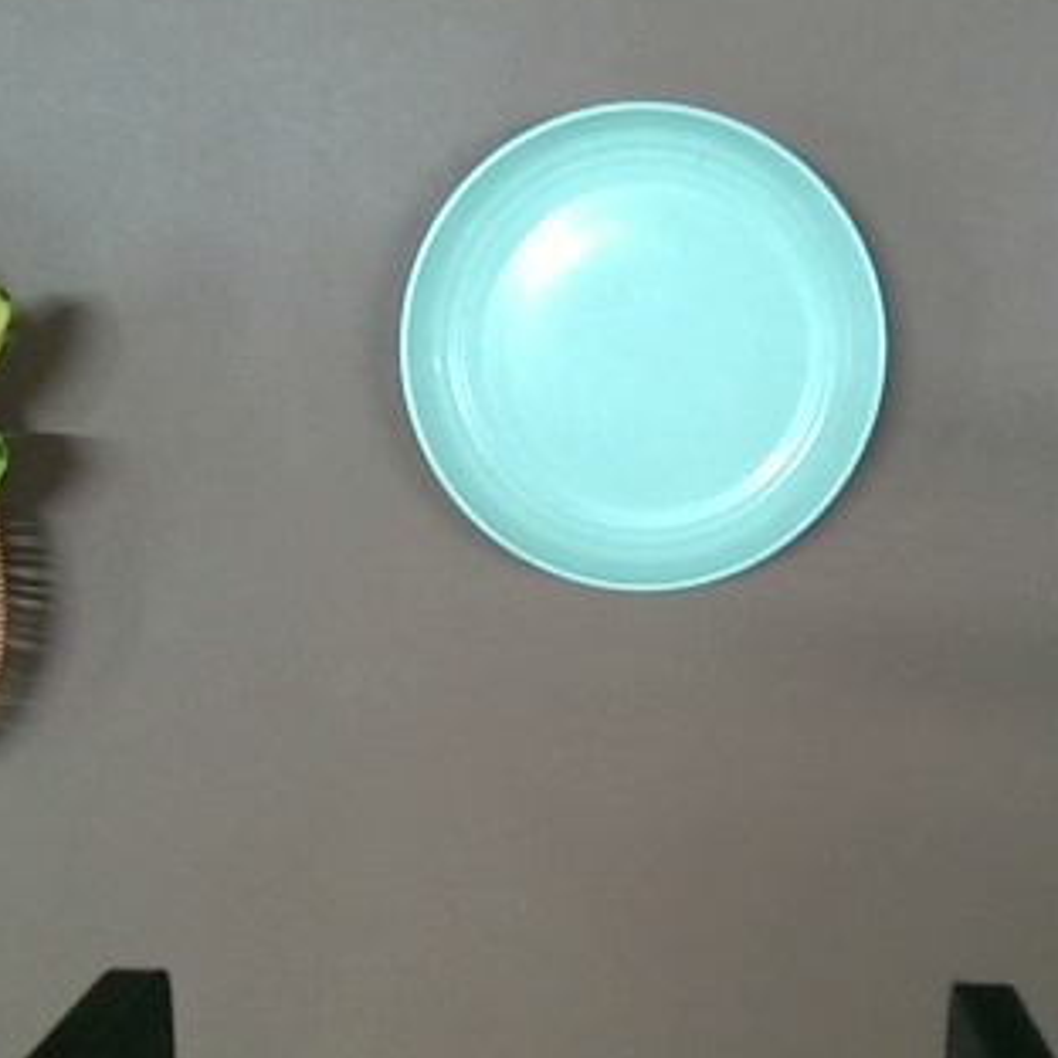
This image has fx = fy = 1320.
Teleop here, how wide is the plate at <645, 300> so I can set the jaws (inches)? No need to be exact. 8 inches.
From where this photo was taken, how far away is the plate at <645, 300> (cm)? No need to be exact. 55 centimeters.
